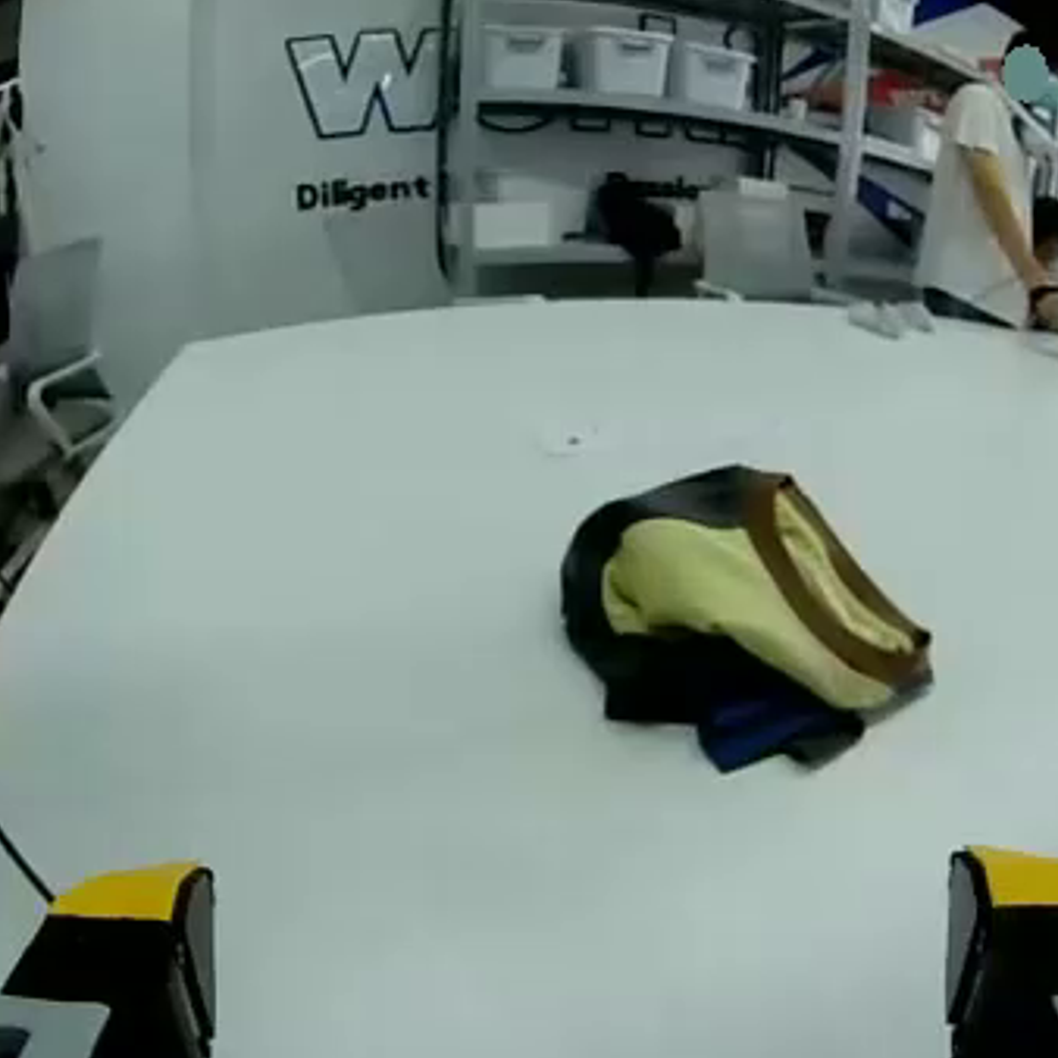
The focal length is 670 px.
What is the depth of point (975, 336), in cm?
125.1
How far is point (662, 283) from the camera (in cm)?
217.8
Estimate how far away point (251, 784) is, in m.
0.272
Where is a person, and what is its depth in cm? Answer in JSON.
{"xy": [993, 179], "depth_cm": 116.5}
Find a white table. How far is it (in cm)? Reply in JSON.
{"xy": [436, 759], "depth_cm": 29.4}
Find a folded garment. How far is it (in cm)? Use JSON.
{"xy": [743, 618], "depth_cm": 30.1}
